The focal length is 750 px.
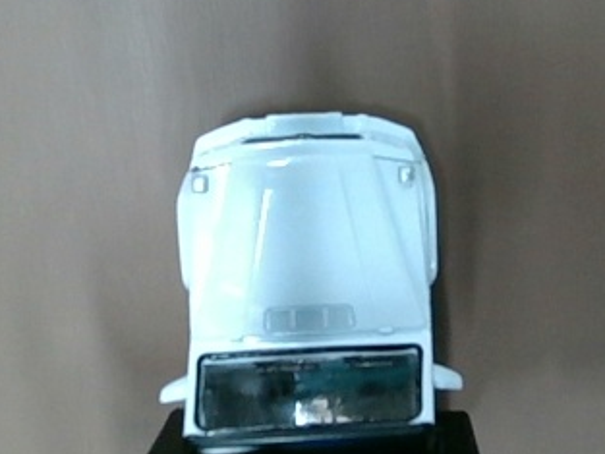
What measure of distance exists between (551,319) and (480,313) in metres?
0.017

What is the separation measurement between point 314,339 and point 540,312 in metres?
0.063

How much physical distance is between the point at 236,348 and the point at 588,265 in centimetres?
8.4

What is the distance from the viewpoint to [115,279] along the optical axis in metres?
0.175

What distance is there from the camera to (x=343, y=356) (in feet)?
0.451

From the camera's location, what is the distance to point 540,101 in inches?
6.35

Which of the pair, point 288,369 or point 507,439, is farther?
point 507,439

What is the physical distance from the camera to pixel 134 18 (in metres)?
0.162

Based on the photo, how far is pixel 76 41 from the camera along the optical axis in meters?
0.163

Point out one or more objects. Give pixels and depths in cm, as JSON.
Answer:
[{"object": "white jeep toy", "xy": [306, 275], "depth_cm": 14.0}]

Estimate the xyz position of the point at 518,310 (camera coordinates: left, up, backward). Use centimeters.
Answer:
(-5.0, -1.9, -17.3)

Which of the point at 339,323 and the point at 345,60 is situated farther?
the point at 345,60

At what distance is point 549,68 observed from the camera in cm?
16.0

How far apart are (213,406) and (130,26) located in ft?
0.269

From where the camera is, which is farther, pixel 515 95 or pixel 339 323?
pixel 515 95

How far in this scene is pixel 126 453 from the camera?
0.185m

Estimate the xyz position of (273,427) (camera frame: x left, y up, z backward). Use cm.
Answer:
(0.5, -3.5, -13.4)

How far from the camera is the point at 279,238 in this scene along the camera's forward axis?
14.0 cm
